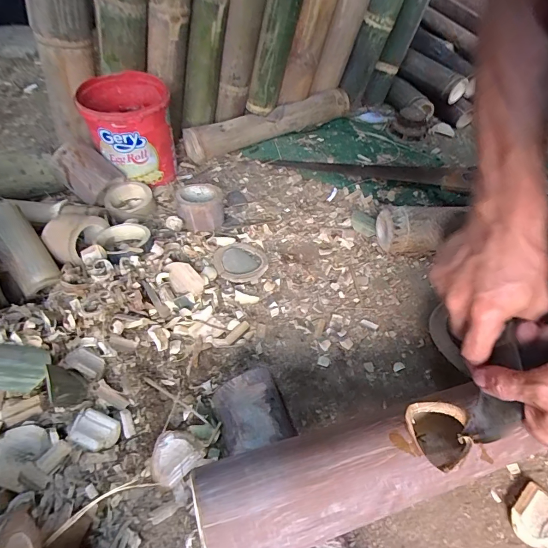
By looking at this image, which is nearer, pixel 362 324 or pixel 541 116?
pixel 541 116

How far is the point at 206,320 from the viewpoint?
1.629 ft

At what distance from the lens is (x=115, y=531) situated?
33.6 centimetres

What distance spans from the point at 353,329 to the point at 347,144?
488 millimetres

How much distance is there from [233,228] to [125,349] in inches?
10.04

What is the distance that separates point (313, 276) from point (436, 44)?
81.5cm

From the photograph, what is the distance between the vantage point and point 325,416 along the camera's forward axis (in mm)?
425

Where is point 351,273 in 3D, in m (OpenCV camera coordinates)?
(0.123, -0.001, 0.571)

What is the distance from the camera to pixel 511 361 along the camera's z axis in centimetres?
29.5

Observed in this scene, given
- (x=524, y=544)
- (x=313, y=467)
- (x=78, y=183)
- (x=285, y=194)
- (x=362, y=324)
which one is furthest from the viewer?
(x=285, y=194)

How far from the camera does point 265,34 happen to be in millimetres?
727

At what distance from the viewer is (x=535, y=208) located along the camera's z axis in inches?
11.08

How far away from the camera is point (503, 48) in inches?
11.52

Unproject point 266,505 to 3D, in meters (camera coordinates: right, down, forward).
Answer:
(-0.005, 0.165, 0.256)

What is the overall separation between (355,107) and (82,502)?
3.137 ft

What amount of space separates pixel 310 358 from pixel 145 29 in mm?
593

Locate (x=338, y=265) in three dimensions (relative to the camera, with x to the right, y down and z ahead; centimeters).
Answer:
(10.4, -1.3, 57.8)

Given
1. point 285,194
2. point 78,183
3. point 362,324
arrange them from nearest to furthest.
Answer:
point 362,324
point 78,183
point 285,194

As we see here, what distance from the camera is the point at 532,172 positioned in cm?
28.0

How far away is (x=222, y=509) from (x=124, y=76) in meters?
0.652

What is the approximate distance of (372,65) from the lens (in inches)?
34.24

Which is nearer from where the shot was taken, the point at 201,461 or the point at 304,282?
the point at 201,461

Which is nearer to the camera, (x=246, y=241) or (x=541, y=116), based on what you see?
(x=541, y=116)
